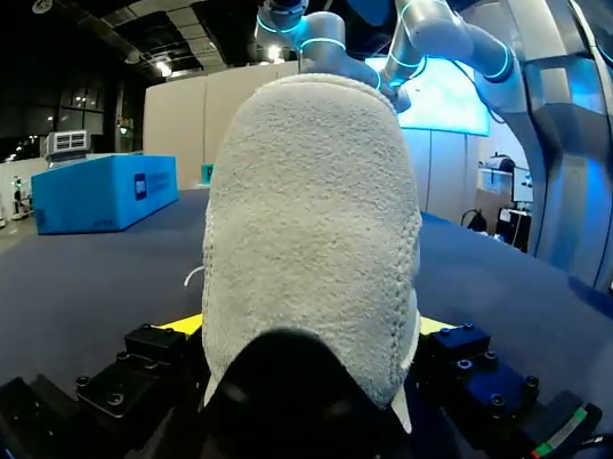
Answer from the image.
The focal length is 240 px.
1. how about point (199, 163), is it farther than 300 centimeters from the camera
no
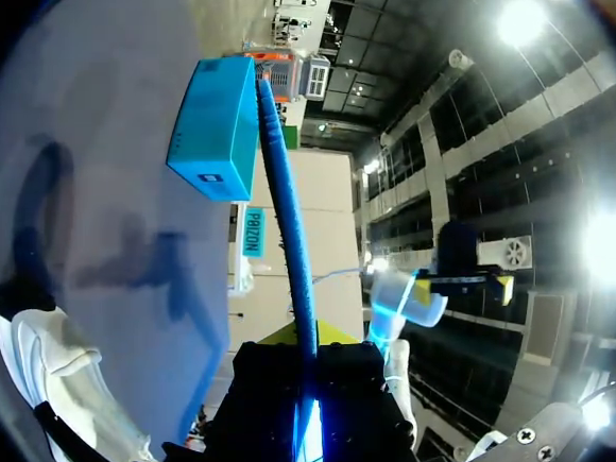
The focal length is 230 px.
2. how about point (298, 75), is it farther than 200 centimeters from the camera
yes
